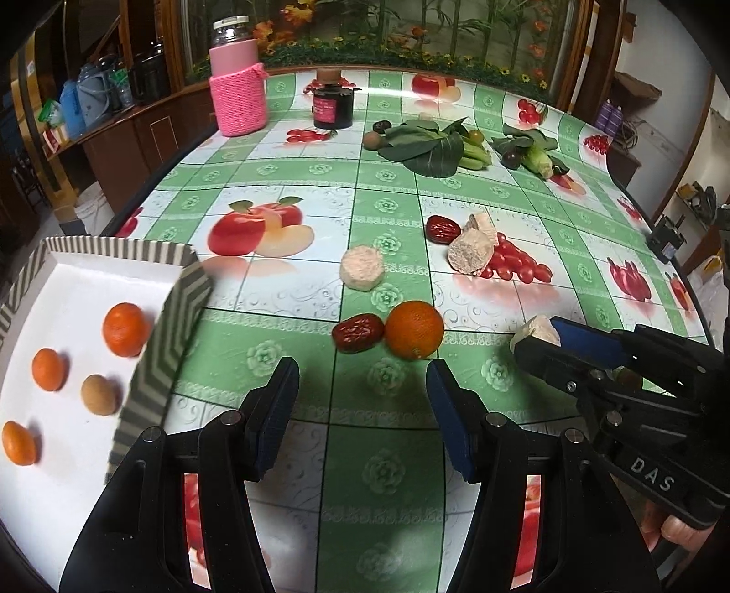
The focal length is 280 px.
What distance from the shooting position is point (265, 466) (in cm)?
6.8

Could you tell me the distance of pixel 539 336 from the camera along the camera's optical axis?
0.12m

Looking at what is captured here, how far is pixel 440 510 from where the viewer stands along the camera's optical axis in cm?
10.3

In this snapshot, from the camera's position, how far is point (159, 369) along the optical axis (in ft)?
0.37

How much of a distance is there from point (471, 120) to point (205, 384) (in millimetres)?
535

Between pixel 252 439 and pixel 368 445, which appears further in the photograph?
pixel 368 445

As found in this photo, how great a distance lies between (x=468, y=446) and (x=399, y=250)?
0.508 feet

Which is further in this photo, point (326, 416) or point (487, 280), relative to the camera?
point (487, 280)

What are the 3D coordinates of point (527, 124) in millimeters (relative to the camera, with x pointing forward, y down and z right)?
(400, -337, 321)

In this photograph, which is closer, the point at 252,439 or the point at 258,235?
the point at 252,439

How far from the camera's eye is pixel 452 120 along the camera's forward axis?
40.2 centimetres

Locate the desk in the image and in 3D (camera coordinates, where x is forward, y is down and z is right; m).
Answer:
(221, 353), at (0.148, 0.032, -0.082)

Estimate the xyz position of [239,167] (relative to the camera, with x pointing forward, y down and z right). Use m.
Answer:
(0.271, -0.147, -0.138)

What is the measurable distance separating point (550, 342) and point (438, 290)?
0.08 metres

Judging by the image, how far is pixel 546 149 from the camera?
0.32 metres

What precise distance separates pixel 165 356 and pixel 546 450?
169mm

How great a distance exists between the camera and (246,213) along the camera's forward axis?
0.22 metres

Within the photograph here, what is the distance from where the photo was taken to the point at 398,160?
0.928 feet
